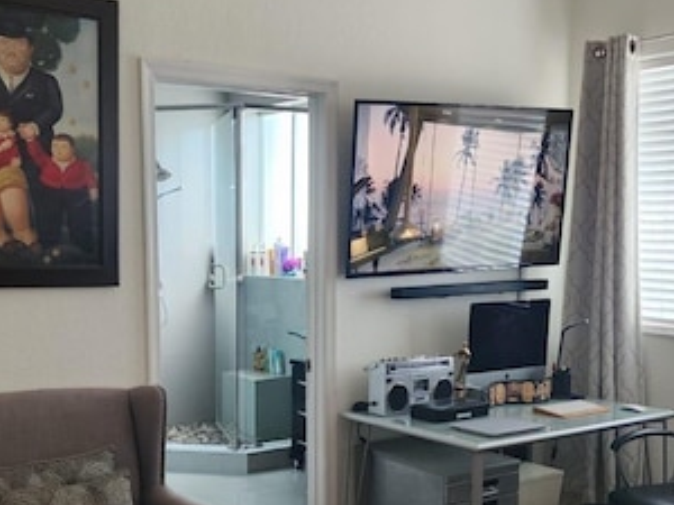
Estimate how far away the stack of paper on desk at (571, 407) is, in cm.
389.1
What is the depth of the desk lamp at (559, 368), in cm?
417.2
